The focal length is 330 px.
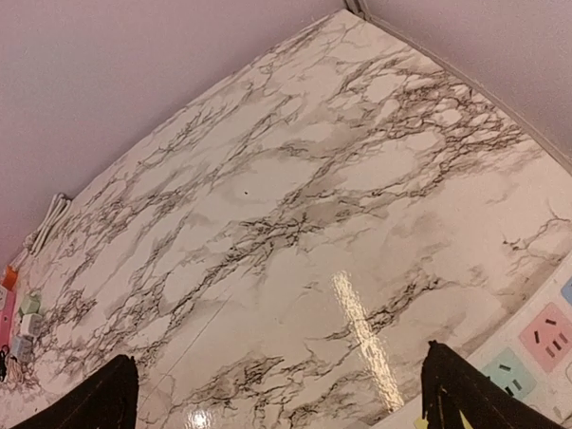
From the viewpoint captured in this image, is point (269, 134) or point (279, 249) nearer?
point (279, 249)

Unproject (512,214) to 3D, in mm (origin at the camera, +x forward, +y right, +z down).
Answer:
(226, 187, 0)

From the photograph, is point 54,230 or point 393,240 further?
point 54,230

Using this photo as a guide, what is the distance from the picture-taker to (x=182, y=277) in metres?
0.354

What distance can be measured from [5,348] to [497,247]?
84.9 centimetres

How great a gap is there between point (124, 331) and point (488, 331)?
15.09 inches

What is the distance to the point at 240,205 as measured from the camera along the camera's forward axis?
369 mm

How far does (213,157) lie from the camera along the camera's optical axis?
1.453ft

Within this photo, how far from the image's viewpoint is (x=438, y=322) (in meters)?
0.216

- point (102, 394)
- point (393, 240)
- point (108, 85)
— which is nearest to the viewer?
point (102, 394)

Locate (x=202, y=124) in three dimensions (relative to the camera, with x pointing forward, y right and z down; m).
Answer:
(0.506, -0.135, -0.145)

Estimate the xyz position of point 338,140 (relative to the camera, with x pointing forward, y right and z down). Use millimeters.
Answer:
(352, 58, -81)

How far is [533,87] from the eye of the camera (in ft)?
0.779

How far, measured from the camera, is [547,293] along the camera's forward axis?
0.166 metres

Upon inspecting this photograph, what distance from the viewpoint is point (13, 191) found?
57.5 centimetres

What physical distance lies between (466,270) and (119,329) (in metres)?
0.385

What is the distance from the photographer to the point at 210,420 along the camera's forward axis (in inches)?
9.88

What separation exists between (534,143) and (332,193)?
8.19 inches

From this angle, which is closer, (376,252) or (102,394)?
(102,394)

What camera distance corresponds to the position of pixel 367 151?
1.071 ft

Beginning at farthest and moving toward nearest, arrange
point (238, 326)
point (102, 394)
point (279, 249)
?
point (279, 249)
point (238, 326)
point (102, 394)

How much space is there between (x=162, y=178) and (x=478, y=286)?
439 millimetres

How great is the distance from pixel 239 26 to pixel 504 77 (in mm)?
438
